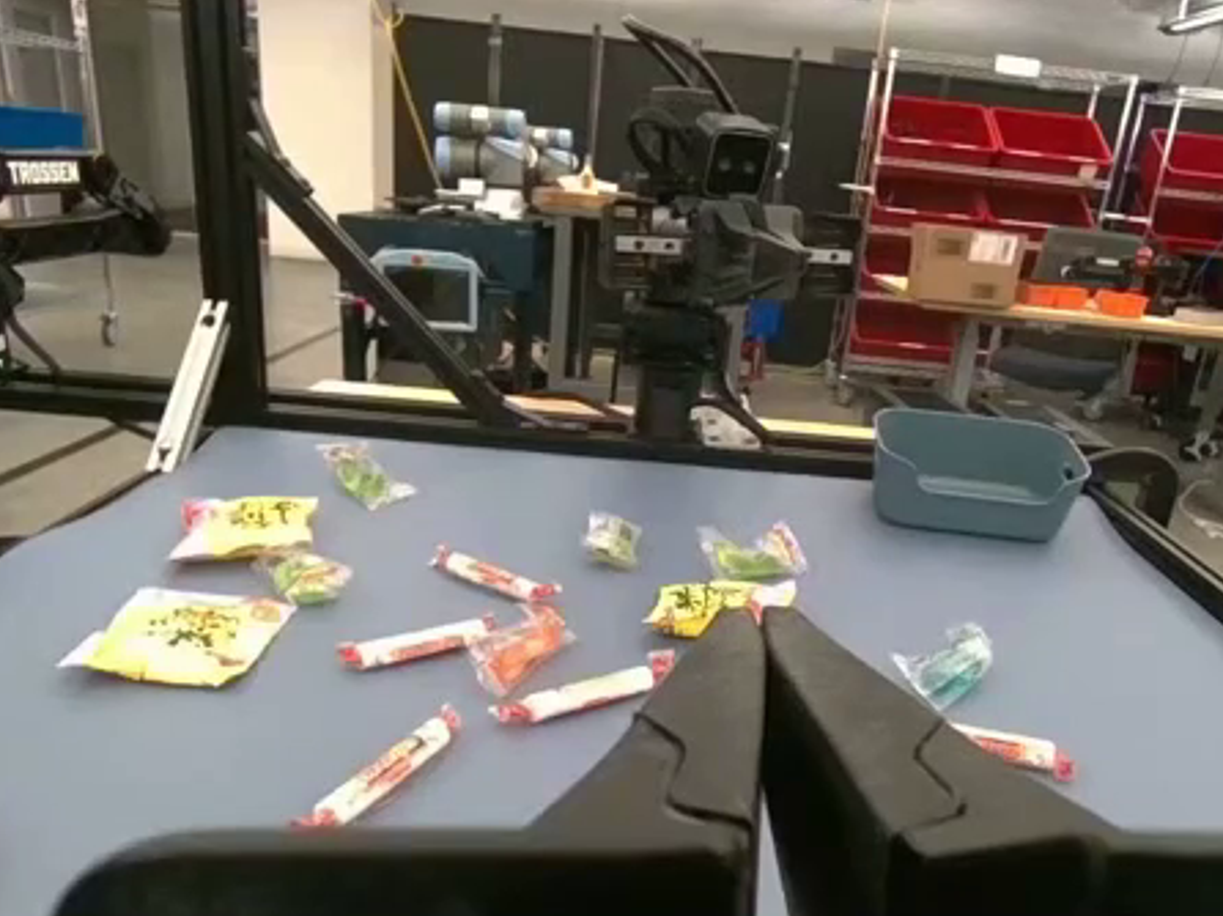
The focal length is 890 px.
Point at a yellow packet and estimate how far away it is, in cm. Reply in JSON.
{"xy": [239, 527], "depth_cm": 51.6}
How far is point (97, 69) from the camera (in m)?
3.714
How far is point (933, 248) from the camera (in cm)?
290.6
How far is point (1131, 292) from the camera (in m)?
3.340
